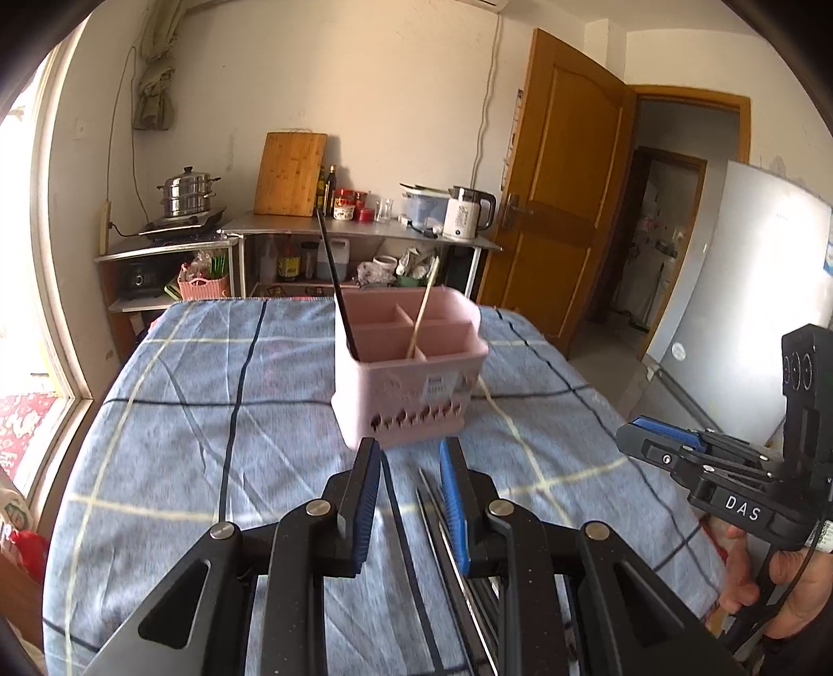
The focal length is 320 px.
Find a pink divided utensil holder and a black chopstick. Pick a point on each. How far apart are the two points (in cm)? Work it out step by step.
Pink divided utensil holder: at (412, 364), depth ≈ 29.0 cm
Black chopstick: at (447, 588), depth ≈ 21.5 cm
Difference in the image plane ≈ 18.6 cm
Depth difference = 29.0 - 21.5 = 7.5 cm
Total distance = √(difference in the image plane² + depth difference²) = √(18.6² + 7.5²) = 20.1 cm
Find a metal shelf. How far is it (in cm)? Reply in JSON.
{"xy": [360, 229], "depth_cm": 125.7}
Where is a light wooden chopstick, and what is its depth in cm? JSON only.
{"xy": [421, 311], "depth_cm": 32.0}
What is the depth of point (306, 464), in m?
0.296
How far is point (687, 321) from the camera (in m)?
0.726
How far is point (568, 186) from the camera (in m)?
1.327
